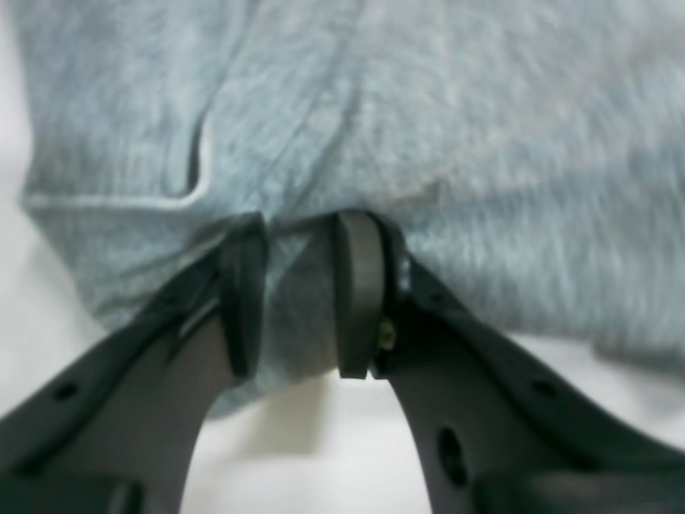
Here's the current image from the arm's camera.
- Depth to point [230, 467], please. Report lengths in m. Leave out the unit.
= 0.129
- Find the depth of point [240, 475]. Report lengths in m. Leave out the unit.
= 0.130
- Point [398, 474] is how far from the camera (m)? Leave out the unit.
= 0.131
- Is point [411, 486] more distant from the camera than 0.3m?
= No.
- please estimate depth for point [306, 467]
Report lengths in m. Leave out the unit.
= 0.130
- I need to know if point [384, 405] is closer than 0.1m to the camera.
= No.
- Find the depth of point [337, 422]. Report lengths in m. Leave out the unit.
= 0.126
